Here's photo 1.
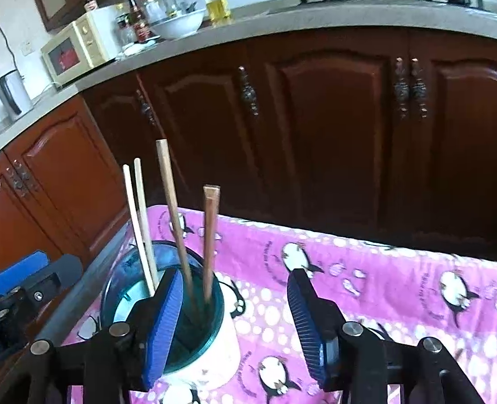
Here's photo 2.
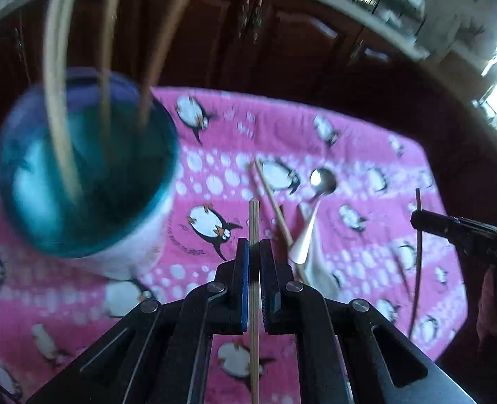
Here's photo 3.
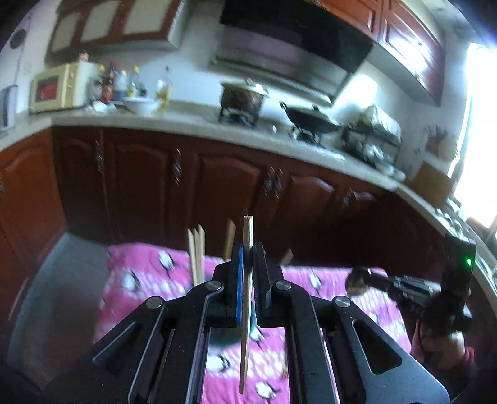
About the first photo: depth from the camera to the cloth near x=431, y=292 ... 9.4 inches
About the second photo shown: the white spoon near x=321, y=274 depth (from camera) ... 8.5 inches
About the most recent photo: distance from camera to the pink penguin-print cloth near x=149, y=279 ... 14.2 inches
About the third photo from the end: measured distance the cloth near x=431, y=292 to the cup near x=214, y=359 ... 9.0 inches
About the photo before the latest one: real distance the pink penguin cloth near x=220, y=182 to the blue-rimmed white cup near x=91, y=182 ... 5.7 inches
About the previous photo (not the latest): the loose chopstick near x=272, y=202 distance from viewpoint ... 9.8 inches
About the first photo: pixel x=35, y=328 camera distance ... 33.7 inches
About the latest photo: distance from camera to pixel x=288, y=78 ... 40.1 inches
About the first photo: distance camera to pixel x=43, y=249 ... 35.5 inches
